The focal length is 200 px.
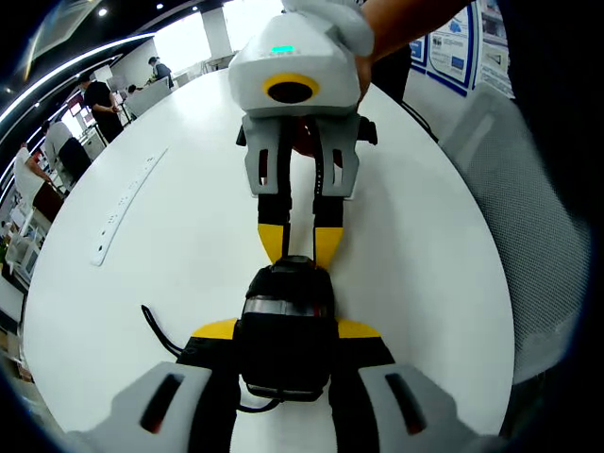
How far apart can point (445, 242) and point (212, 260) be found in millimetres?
252

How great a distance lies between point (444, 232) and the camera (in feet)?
0.60

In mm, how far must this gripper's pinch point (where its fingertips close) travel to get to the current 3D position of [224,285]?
88

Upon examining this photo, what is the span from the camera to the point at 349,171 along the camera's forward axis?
0.13m

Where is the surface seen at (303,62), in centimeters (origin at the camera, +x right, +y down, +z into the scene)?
(0.4, -6.9, 6.0)

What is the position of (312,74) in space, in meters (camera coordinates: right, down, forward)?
(0.008, -0.068, 0.067)

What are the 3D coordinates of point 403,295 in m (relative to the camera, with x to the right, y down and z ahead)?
(0.097, 0.058, 0.151)

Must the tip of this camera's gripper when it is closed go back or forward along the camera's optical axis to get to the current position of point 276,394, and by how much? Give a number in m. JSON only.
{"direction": "back", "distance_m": 0.042}

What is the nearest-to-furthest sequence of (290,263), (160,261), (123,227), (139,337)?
(290,263) → (139,337) → (160,261) → (123,227)

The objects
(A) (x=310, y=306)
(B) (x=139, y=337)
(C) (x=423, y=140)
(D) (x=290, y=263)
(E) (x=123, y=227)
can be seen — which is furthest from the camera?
(C) (x=423, y=140)

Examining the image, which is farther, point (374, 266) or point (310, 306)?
point (374, 266)

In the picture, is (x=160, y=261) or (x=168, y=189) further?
(x=168, y=189)

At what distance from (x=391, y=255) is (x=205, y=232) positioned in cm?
19.7

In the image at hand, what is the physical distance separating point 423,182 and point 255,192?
22.7cm

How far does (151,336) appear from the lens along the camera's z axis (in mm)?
140

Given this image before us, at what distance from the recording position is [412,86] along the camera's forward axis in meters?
1.45

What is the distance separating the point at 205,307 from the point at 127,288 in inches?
4.74

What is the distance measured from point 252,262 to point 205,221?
0.275 feet

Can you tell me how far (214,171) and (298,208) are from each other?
15.0 centimetres

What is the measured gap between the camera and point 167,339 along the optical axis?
13.8 centimetres

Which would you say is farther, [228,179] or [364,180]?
[228,179]

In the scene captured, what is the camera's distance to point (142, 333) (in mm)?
140

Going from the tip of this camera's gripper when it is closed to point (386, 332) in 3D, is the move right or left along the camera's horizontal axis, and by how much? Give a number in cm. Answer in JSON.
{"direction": "right", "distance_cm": 7.2}

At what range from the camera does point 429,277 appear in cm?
15.6

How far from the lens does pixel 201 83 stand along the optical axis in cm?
88.9

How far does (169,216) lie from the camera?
0.23m

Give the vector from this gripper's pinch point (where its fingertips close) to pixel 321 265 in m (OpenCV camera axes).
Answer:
(0.018, -0.031, 0.039)
